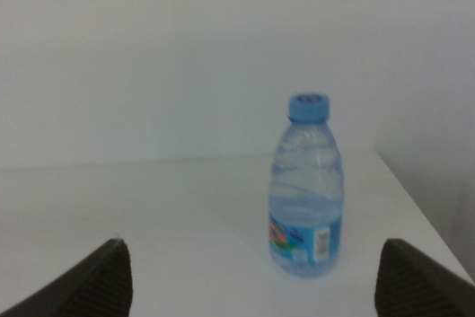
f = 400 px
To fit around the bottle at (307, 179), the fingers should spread 6 cm.
